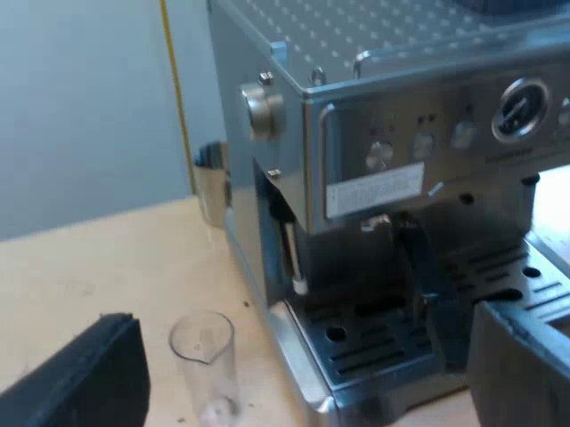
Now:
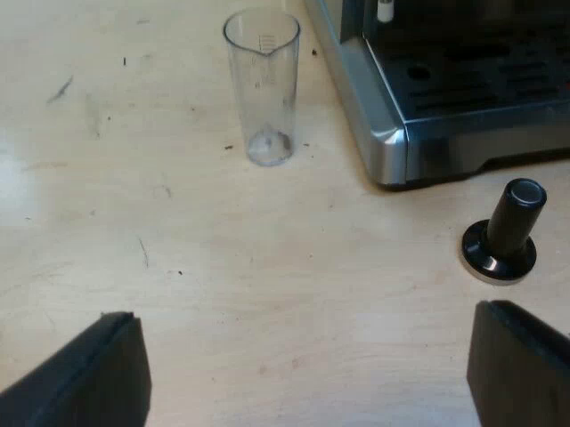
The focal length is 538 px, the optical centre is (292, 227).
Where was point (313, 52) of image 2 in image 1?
[246, 304]
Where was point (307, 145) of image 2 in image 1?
[252, 405]
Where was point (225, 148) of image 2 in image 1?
[178, 420]
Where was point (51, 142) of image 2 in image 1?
out of view
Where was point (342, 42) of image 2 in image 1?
[269, 306]
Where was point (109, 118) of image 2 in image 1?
hidden
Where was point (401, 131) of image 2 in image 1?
[330, 398]
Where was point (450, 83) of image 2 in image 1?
[363, 341]
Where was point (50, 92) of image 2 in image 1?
[6, 382]
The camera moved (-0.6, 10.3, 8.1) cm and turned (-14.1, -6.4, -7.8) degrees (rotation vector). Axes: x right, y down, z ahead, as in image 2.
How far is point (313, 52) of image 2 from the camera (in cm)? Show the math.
In image 1: (246, 304)
Lens distortion: small
Corrected for the turn = (246, 304) rotated by (14.1, 6.4, 7.8) degrees = (305, 168)
Disparity in y = 168 - 52 = 116 px
Pixels from centre = 168 - 227 = -59 px
Depth = (focal length * move down - pixels from centre * move ahead) / disparity = (538 * 10.3 - (-59) * 8.1) / 116 = (5541.4 - (-477.9)) / 116 = 6019.3 / 116 = 51.9 cm
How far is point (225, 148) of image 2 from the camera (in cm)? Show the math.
In image 1: (178, 420)
Lens distortion: small
Corrected for the turn = (178, 420) rotated by (14.1, 6.4, 7.8) degrees = (229, 266)
Disparity in y = 266 - 148 = 118 px
Pixels from centre = 266 - 227 = 39 px
Depth = (focal length * move down - pixels from centre * move ahead) / disparity = (538 * 10.3 - 39 * 8.1) / 118 = (5541.4 - 315.9) / 118 = 5225.5 / 118 = 44.3 cm
